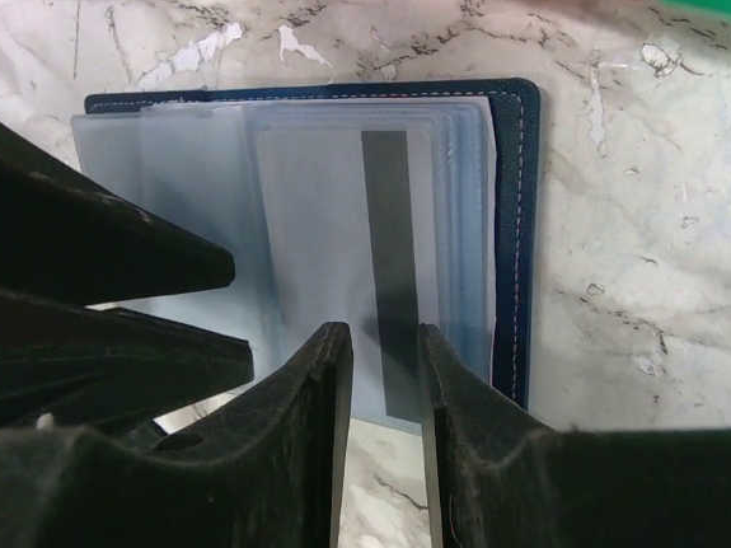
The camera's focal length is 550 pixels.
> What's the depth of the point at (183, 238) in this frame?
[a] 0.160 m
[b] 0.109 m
a
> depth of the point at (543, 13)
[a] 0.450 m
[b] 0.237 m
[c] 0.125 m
c
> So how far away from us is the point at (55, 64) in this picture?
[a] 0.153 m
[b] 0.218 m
b
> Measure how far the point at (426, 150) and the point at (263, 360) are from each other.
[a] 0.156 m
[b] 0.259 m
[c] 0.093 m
c
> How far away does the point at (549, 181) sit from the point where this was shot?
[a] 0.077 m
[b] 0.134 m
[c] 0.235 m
b
